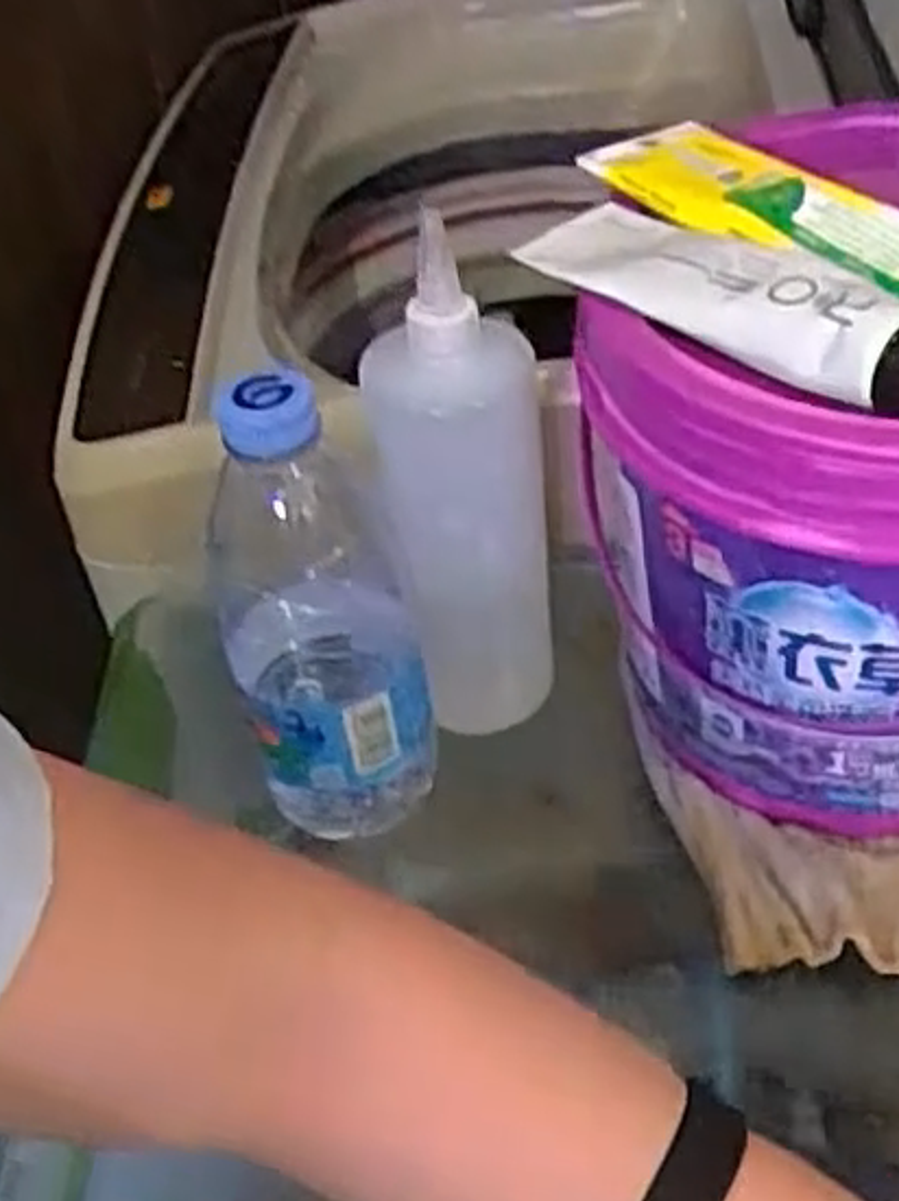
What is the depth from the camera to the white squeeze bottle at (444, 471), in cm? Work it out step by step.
Opposite edges: (421, 210), (517, 723)
True span across the view ~ 20.1 cm
Span in the image = sqrt((517 - 421)**2 + (723 - 210)**2) = 522 px
Focal length ~ 1420 px
Distance from the camera = focal length * true span / span in the image = 1420 * 20.1 / 522 = 54.7 cm
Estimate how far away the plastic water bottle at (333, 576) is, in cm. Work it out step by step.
Opposite edges: (233, 381), (384, 833)
True span across the view ~ 17.4 cm
Span in the image = sqrt((384 - 233)**2 + (833 - 381)**2) = 477 px
Distance from the camera = focal length * true span / span in the image = 1420 * 17.4 / 477 = 51.8 cm
